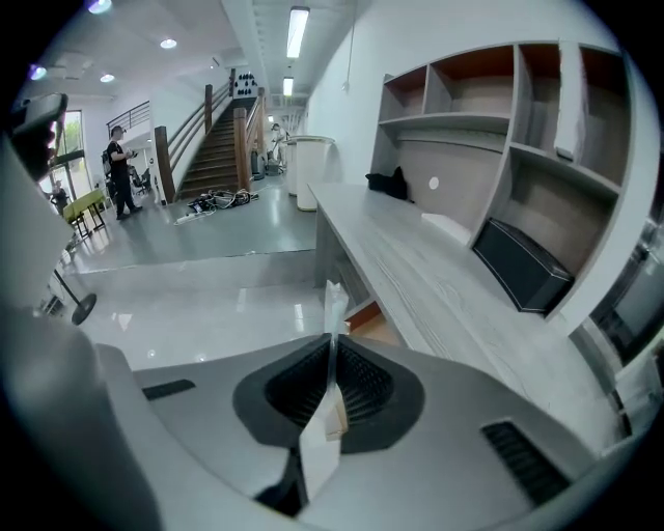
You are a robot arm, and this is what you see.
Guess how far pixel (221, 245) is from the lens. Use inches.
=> 40.5 in from the camera.
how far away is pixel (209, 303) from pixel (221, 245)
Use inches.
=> ~17.0 in
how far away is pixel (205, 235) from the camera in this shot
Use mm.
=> Pixel (205, 235) sits about 1123 mm away.
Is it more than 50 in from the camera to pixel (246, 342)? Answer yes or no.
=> No
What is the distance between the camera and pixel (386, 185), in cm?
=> I'd estimate 74.7 cm.
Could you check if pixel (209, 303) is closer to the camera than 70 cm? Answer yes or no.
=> No
